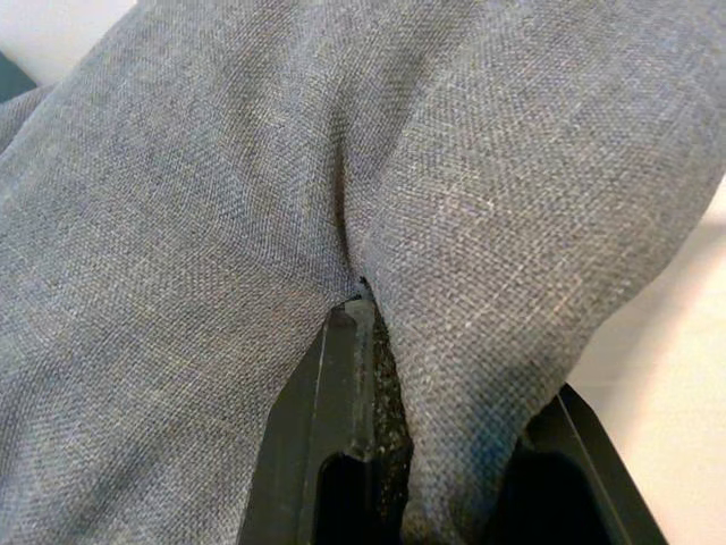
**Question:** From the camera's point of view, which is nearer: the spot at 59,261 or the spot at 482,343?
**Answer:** The spot at 482,343, it seems.

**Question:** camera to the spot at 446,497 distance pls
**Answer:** It's roughly 0.059 m from the lens.

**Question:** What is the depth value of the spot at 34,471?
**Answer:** Its depth is about 0.082 m.

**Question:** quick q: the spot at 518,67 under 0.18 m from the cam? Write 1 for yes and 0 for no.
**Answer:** 1

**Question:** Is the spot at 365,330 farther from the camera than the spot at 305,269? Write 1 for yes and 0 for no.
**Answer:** 0

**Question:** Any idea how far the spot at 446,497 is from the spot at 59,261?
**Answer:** approx 0.089 m

